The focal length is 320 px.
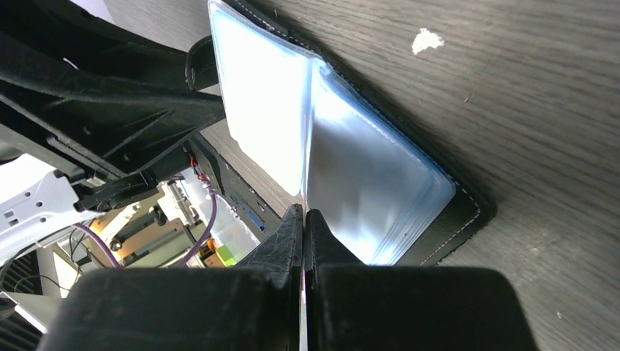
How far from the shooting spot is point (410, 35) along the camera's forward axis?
91 millimetres

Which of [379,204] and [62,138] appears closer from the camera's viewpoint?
[379,204]

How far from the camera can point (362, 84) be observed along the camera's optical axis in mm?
117

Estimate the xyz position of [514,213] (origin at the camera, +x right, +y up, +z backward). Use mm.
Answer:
(60, -11, -92)

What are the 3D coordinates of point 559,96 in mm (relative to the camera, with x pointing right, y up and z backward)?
(54, 18, -69)

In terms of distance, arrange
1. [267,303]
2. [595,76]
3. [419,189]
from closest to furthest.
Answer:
[267,303]
[595,76]
[419,189]

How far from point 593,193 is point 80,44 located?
23.3cm

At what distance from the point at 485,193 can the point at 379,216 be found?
0.147 feet

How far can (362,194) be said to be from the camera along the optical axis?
13.4 centimetres

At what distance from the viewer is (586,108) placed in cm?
6.6

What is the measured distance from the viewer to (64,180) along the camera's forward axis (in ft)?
1.22

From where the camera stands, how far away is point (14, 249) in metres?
0.36

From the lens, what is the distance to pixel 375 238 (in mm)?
142

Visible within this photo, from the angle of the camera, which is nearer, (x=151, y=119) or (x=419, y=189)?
(x=419, y=189)

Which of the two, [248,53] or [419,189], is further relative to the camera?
[248,53]

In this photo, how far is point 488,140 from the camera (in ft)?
0.29

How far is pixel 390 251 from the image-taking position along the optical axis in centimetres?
13.8

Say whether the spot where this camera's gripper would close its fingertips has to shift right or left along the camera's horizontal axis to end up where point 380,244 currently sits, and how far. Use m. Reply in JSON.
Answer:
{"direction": "right", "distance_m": 0.034}

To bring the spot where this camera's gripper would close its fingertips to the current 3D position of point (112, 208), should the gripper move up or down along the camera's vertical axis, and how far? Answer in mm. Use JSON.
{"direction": "down", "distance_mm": 24}

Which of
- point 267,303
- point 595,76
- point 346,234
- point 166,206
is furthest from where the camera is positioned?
point 166,206

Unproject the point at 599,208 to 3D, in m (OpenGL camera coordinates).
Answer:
(0.067, -0.007, -0.073)

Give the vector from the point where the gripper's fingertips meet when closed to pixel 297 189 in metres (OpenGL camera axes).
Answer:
(-0.005, 0.010, -0.036)

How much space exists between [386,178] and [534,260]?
5.2 centimetres

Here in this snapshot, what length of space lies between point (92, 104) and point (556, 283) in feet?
0.71

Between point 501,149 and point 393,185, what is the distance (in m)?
0.04

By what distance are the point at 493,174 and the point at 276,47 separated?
94 millimetres

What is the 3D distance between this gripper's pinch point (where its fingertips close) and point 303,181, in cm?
2.9
